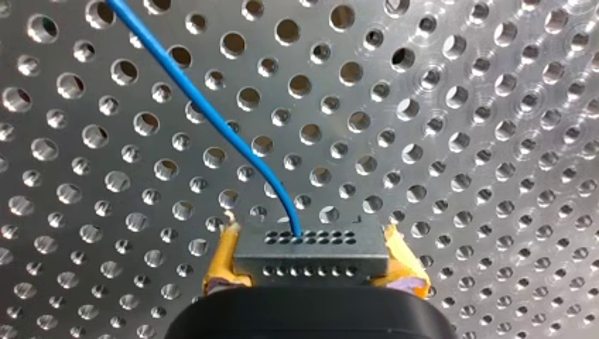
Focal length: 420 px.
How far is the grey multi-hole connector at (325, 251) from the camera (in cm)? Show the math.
Actual size ≈ 4.0 cm
Opposite edges: (236, 251), (386, 251)
Size in the image = 386 - 236 = 150 px
Depth = focal length * actual size / size in the image = 420 * 4.0 / 150 = 11.2 cm
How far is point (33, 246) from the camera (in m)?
0.182
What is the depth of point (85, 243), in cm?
18.4
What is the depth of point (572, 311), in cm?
24.1
